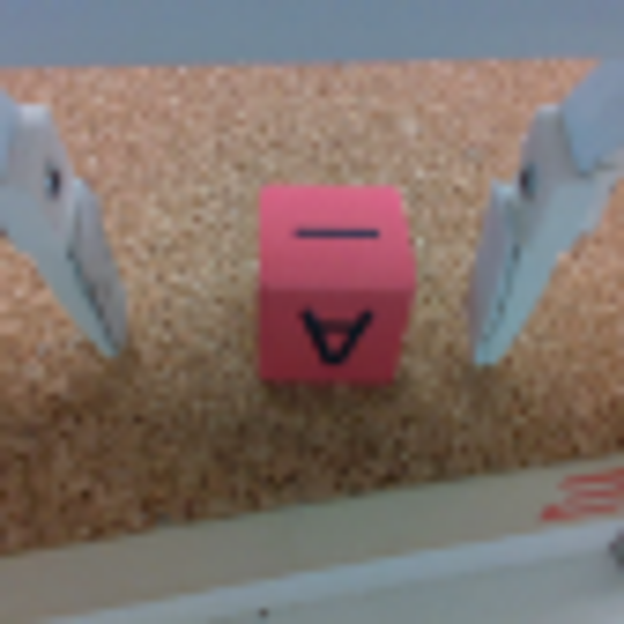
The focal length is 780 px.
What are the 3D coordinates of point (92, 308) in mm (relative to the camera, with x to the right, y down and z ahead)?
(-51, -1, 176)

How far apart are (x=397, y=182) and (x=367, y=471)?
10.3cm

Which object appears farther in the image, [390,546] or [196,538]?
[390,546]

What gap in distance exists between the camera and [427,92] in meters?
0.278

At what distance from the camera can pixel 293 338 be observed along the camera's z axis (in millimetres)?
181

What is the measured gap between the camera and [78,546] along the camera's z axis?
0.170m

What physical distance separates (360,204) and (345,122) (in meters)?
0.088

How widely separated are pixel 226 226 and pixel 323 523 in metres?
0.092

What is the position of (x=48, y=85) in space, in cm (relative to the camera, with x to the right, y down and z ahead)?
(-9.2, -7.8, 26.9)

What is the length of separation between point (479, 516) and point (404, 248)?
74mm

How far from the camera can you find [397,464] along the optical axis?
183 millimetres

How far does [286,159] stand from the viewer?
250 mm

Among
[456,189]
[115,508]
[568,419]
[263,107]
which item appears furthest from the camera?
[263,107]

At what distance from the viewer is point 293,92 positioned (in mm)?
273

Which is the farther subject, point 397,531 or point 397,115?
point 397,115

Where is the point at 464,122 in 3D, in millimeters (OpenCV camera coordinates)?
(49, -65, 268)

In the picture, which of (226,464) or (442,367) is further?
(442,367)

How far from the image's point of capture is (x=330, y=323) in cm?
17.7

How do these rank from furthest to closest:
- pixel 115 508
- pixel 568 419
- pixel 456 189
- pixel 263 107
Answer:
pixel 263 107 > pixel 456 189 > pixel 568 419 > pixel 115 508

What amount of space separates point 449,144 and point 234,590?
0.155 metres

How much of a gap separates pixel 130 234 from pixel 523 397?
0.118m

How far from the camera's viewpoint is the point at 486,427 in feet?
0.625

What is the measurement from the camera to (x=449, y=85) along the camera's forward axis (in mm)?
282
